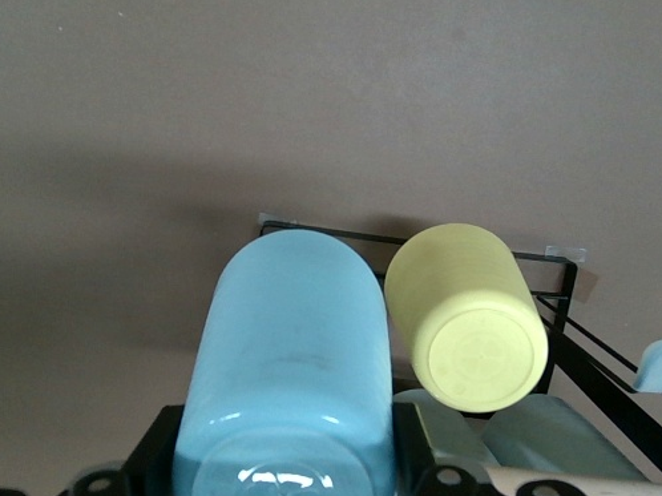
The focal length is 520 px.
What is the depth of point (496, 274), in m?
0.231
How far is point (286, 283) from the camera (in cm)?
17.0
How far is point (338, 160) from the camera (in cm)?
35.5
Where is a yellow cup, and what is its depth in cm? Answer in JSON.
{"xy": [461, 309], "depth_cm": 21.2}
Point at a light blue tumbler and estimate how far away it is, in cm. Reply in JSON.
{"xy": [285, 448], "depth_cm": 12.5}
